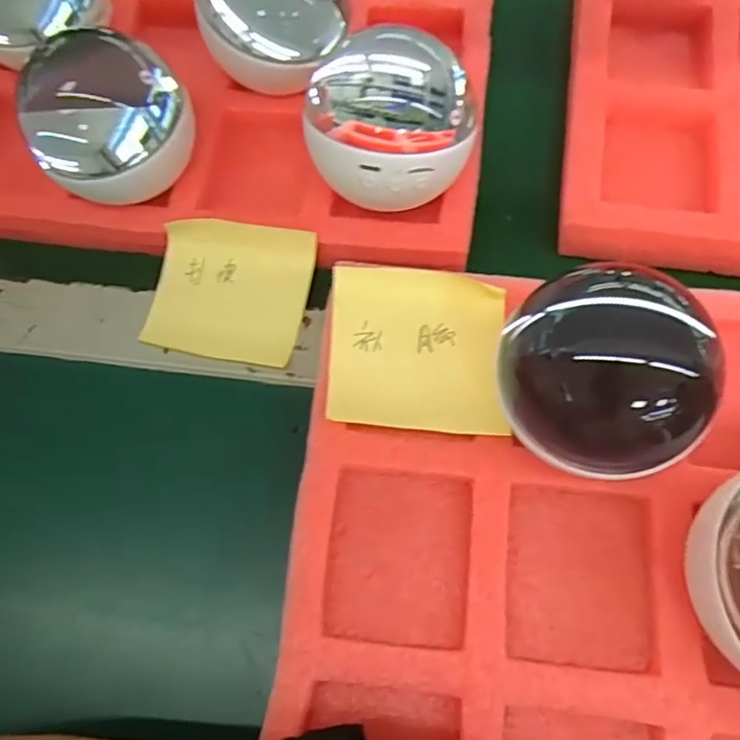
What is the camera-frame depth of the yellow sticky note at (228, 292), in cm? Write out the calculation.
Edges: (160, 273), (307, 303)
Physical span across the view ≈ 7.2 cm
Span in pixels = √((307 − 160)² + (303 − 273)²) = 150 px
Focal length ≈ 610 px
Depth = focal length × physical span ÷ span in pixels = 610 × 7.2 ÷ 150 = 29.3 cm
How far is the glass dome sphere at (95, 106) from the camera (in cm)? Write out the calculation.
Edges: (17, 118), (195, 118)
Physical span across the view ≈ 8.5 cm
Span in pixels = 195 − 17 = 178 px
Depth = focal length × physical span ÷ span in pixels = 610 × 8.5 ÷ 178 = 29.1 cm
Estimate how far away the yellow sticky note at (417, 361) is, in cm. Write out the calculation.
Edges: (329, 350), (498, 350)
Physical span across the view ≈ 7.3 cm
Span in pixels = 498 − 329 = 169 px
Depth = focal length × physical span ÷ span in pixels = 610 × 7.3 ÷ 169 = 26.3 cm
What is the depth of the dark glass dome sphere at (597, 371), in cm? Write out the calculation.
Edges: (495, 371), (725, 371)
Physical span across the view ≈ 8.3 cm
Span in pixels = 725 − 495 = 230 px
Depth = focal length × physical span ÷ span in pixels = 610 × 8.3 ÷ 230 = 22.0 cm
